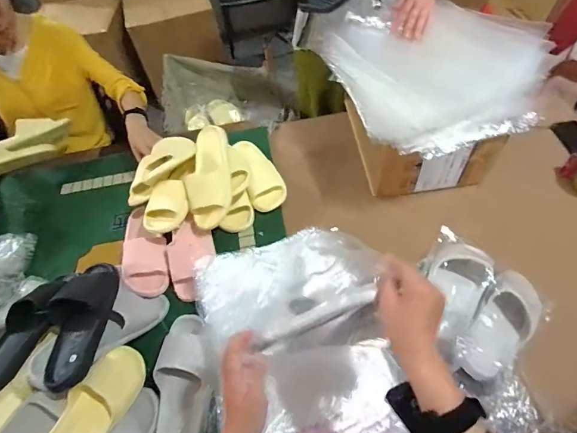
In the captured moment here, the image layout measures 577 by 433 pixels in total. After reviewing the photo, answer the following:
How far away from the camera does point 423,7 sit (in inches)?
34.07

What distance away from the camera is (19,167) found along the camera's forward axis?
40.12 inches

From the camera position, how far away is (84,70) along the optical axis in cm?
110.4

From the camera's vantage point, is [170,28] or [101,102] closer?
[101,102]

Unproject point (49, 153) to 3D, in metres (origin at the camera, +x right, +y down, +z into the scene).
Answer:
(-0.675, -0.178, 1.052)

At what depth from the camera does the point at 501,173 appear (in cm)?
100.6

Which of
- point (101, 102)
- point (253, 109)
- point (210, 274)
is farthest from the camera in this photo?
point (253, 109)

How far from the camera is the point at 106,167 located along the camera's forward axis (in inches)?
46.21

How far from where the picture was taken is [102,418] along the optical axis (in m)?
0.62

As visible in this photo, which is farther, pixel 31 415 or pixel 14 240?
pixel 14 240

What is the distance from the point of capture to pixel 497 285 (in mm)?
719

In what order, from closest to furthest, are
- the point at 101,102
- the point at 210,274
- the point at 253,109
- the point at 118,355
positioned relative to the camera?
the point at 118,355
the point at 210,274
the point at 101,102
the point at 253,109

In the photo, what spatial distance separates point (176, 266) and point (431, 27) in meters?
0.80

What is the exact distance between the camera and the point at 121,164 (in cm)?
119.0

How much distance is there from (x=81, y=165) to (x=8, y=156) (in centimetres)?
19.1

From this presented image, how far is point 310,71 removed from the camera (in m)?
1.20

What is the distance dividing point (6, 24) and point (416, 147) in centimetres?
107.8

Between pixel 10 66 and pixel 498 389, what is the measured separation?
1.39 metres

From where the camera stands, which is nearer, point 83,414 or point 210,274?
point 83,414

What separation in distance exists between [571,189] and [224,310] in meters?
0.87

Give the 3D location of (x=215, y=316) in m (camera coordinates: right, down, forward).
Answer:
(-0.147, 0.202, 0.749)

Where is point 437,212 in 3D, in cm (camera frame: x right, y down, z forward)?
(43.2, -1.1, 108.5)

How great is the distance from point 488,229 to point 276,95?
2.782ft
